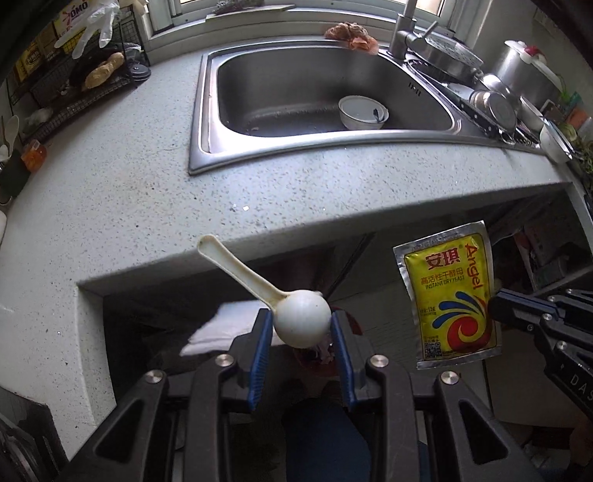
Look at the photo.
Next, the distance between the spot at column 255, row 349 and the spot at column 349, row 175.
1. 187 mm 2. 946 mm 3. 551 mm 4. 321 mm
1
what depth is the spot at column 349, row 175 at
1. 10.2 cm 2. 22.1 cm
2
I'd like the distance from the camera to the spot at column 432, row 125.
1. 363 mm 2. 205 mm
1
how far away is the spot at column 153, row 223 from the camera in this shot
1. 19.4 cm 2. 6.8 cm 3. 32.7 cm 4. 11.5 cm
1
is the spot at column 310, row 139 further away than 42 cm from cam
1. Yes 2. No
2
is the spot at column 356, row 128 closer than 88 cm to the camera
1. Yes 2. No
1
